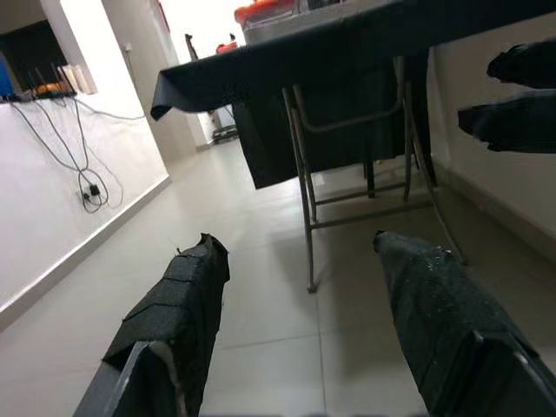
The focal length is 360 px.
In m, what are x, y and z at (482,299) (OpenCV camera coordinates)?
(0.038, 0.017, 0.067)

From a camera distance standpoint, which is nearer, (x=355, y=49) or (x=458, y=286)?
(x=458, y=286)

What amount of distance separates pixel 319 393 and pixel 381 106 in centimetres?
81.9

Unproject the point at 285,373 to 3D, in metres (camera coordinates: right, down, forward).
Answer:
(0.012, 0.401, 0.868)

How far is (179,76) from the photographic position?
0.728 metres

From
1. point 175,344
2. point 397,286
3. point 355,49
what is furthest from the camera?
point 355,49

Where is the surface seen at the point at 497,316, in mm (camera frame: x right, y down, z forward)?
(38, 19, 63)

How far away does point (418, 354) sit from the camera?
78 millimetres

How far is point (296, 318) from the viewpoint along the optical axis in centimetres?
102.7

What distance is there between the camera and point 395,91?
106.7 centimetres

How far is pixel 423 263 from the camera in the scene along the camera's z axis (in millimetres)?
80

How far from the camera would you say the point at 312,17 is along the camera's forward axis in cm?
77.4

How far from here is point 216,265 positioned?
95mm

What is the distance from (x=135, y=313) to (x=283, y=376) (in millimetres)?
883

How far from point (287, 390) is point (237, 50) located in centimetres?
76.0

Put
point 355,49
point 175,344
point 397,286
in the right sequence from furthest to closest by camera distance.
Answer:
point 355,49, point 397,286, point 175,344

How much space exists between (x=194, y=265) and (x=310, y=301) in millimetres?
1037

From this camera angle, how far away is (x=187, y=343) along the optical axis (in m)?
0.068

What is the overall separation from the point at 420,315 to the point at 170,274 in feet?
0.183

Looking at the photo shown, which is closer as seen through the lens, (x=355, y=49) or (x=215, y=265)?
(x=215, y=265)

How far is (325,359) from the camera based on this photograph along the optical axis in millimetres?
878

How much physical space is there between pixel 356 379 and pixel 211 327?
834 mm

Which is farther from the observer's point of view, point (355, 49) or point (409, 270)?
point (355, 49)
